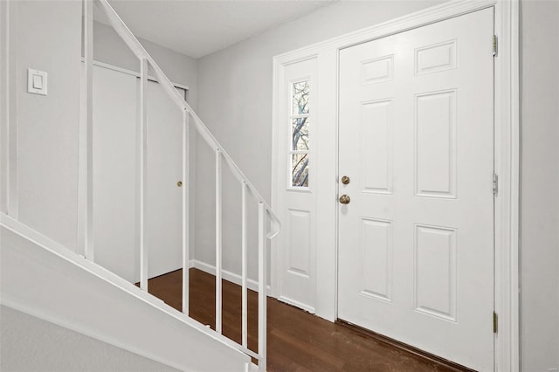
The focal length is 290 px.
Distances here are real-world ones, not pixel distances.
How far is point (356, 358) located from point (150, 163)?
2.48 meters

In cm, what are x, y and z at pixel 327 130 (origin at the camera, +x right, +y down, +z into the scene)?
(37, -42, 219)

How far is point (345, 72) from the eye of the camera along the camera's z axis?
2.11 metres

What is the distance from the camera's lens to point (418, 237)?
1834 millimetres

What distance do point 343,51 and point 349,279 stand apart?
1.67 m

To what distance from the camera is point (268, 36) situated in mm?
2611

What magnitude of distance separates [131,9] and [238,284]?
2587 mm

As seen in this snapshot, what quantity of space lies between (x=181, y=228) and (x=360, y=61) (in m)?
2.47

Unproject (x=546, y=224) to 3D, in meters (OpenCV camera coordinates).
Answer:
(1.33, 0.19, 1.44)

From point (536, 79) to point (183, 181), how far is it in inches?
70.1

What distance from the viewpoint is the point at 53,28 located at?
1.19 meters

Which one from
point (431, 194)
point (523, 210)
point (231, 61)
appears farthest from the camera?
point (231, 61)

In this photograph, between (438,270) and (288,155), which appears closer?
(438,270)

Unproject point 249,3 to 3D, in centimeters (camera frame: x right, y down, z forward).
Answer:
(-23, -140, 221)

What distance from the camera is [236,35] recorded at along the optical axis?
2.74 metres

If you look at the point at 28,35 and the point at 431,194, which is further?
the point at 431,194

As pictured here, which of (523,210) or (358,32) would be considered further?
(358,32)

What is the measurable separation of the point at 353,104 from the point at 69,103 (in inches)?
66.1

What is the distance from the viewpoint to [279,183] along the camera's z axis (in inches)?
99.0

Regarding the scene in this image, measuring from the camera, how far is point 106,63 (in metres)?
2.57

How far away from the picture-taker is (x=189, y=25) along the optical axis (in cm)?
257

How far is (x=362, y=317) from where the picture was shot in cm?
206

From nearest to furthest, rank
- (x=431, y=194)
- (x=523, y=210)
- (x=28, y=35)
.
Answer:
(x=28, y=35), (x=523, y=210), (x=431, y=194)
